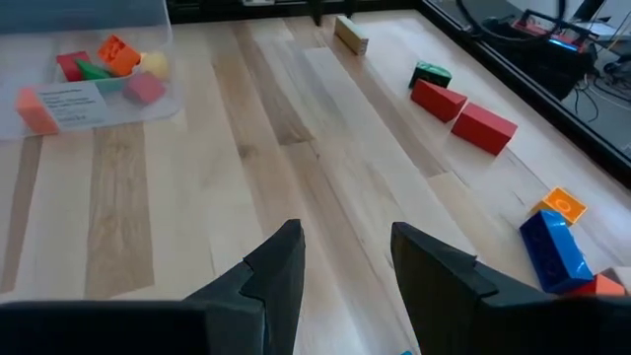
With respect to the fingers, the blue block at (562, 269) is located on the right.
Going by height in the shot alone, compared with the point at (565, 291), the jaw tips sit higher.
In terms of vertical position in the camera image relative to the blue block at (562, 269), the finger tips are further up.
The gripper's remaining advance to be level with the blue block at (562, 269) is 11.6 centimetres.
